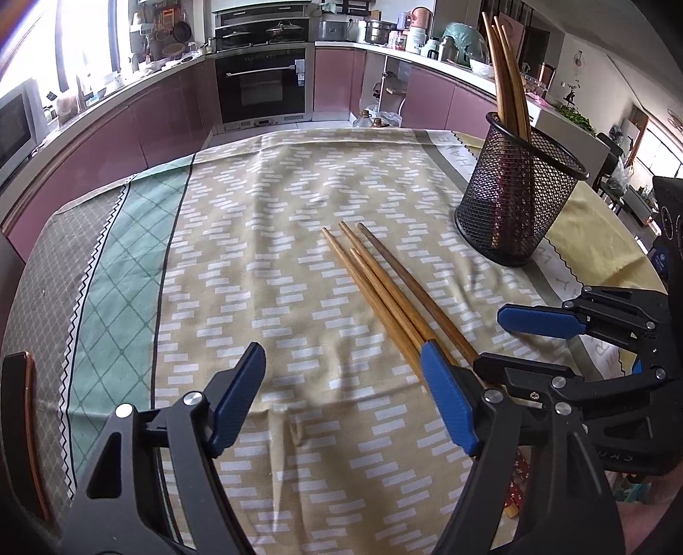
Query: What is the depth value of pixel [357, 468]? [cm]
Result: Its depth is about 9.7 cm.
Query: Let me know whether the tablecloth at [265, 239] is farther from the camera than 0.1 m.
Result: yes
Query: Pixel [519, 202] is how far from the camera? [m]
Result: Pixel [519, 202] sits about 0.145 m away.
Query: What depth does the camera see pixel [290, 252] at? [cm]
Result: Estimated at 17.3 cm.
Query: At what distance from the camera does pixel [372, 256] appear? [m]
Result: It's roughly 0.174 m from the lens.
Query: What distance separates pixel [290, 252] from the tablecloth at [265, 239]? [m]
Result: approx 0.023 m
